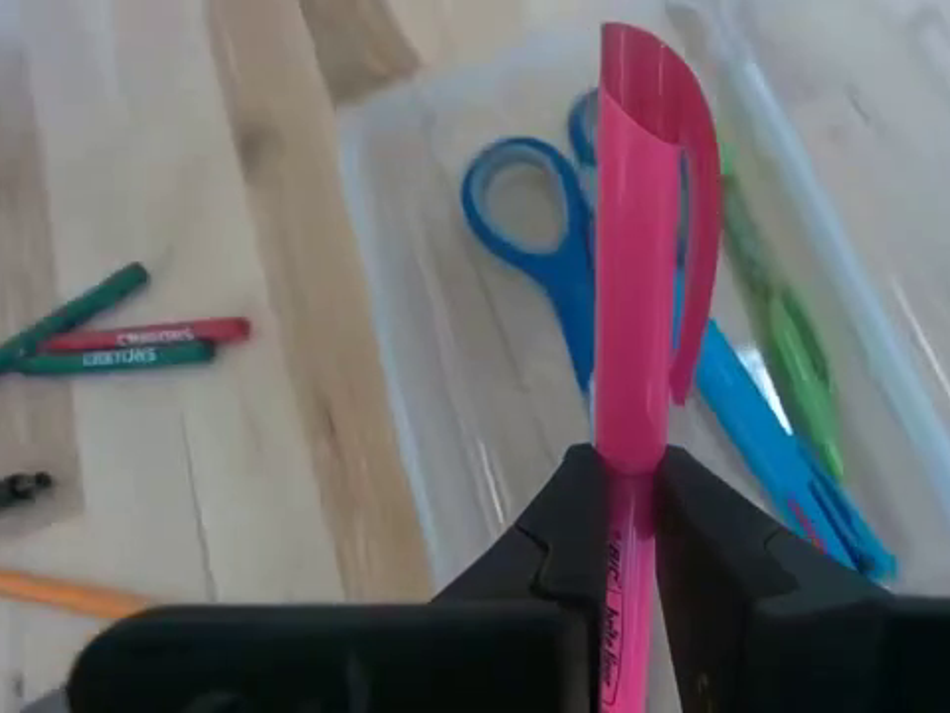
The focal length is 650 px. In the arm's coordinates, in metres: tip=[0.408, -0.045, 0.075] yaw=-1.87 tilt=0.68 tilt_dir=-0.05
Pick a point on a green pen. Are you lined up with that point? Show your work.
Green pen: pixel (792, 339)
Where the gripper would land if lowered straight down: (652, 507)
Offset right in the picture ~ 0.044 m
Offset up in the picture ~ 0.047 m
Picture right, in the arm's axes = (cos(yaw), sin(yaw)) = (cos(-1.87), sin(-1.87)) = (-0.295, -0.956)
Picture up, in the arm's axes = (-sin(yaw), cos(yaw)) = (0.956, -0.295)
Move = offset right * picture right + offset up * picture up = 0.044 * (-0.295, -0.956) + 0.047 * (0.956, -0.295) = (0.032, -0.056) m
New position = tip + move = (0.408, -0.045) + (0.032, -0.056) = (0.440, -0.101) m
Length of the move = sqrt(0.032**2 + (-0.056)**2) = 0.064 m
Lined up (within 0.02 m)? 0.064 >= 0.02, so no
